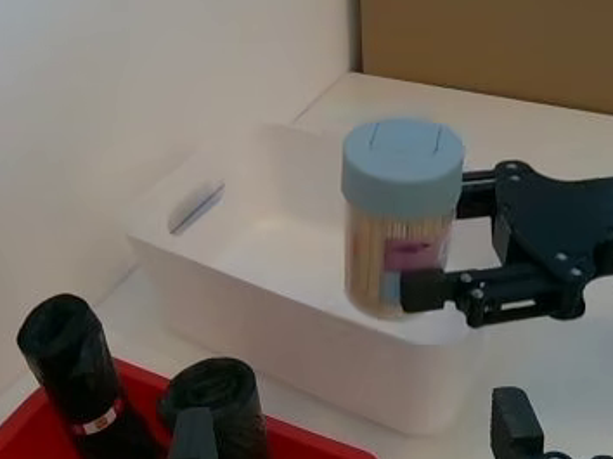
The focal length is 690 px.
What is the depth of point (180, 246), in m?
0.617
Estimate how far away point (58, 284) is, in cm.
59.1
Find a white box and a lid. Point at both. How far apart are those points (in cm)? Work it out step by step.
White box: at (284, 310), depth ≈ 47.3 cm
Lid: at (400, 163), depth ≈ 27.2 cm
Difference in the image plane ≈ 10.9 cm
Depth difference = 47.3 − 27.2 = 20.1 cm
Straight-line distance = √(difference in the image plane² + depth difference²) = √(10.9² + 20.1²) = 22.9 cm
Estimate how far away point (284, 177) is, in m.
0.678
